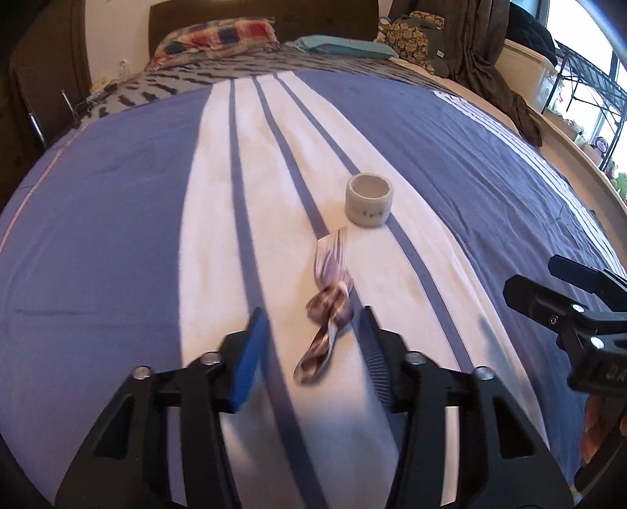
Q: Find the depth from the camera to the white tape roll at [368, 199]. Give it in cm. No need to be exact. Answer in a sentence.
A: From where the picture was taken, the white tape roll at [368, 199] is about 16 cm away.
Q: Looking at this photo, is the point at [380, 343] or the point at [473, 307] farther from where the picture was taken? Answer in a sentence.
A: For the point at [380, 343] versus the point at [473, 307], the deeper object is the point at [473, 307].
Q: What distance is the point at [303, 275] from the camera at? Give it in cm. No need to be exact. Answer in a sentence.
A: Seen from the camera, the point at [303, 275] lies at a depth of 15 cm.
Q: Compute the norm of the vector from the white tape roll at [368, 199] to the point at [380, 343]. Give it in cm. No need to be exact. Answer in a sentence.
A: Between the white tape roll at [368, 199] and the point at [380, 343], the distance is 10 cm.
